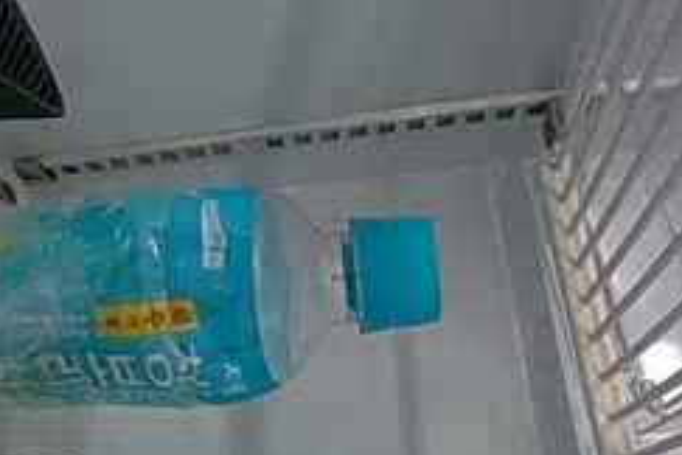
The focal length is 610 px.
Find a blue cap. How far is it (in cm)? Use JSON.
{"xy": [391, 259], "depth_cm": 15.2}
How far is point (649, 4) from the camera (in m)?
0.177
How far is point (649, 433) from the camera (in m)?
0.217
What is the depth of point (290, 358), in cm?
16.0
